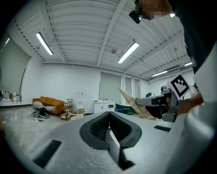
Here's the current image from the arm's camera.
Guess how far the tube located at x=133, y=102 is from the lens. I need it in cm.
I'd estimate 20 centimeters.
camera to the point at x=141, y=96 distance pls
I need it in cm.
Its depth is about 404 centimeters.
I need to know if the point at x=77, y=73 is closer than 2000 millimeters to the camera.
No
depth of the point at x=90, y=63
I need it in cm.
282 centimeters.
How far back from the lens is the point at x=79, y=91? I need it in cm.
Approximately 220 centimeters.
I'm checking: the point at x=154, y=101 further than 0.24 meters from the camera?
No
